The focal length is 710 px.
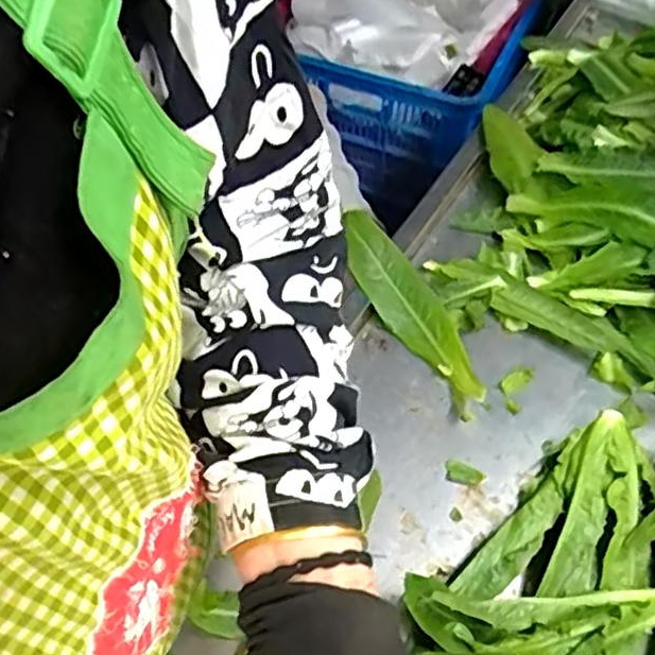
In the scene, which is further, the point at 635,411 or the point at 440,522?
the point at 635,411

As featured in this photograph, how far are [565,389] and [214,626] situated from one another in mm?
322

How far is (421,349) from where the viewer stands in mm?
575

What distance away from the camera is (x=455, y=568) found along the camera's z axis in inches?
17.91

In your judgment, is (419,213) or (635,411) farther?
(419,213)

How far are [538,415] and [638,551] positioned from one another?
5.09 inches

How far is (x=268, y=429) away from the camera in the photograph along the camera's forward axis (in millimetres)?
317

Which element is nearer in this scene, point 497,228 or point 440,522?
point 440,522

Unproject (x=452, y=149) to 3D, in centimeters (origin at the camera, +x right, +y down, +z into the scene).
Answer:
(20.4, -28.0, 121.4)

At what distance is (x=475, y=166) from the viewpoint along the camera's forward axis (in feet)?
2.369

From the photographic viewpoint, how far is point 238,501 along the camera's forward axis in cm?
31.8

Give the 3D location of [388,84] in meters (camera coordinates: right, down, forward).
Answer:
(0.099, -0.382, 1.232)

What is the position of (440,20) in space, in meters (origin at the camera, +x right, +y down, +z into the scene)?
(0.198, -0.523, 1.351)

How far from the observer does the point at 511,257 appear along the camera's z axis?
0.624 m

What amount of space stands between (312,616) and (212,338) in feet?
0.445

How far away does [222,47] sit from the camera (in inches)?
11.17

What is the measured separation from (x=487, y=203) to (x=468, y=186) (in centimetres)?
3.7

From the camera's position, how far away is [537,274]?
2.016 ft

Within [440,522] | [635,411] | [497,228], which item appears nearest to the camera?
[440,522]

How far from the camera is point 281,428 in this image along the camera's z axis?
315mm

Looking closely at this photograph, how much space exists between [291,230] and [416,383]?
0.772 feet

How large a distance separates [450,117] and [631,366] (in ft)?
2.295

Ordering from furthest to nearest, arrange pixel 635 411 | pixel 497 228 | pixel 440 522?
pixel 497 228 → pixel 635 411 → pixel 440 522
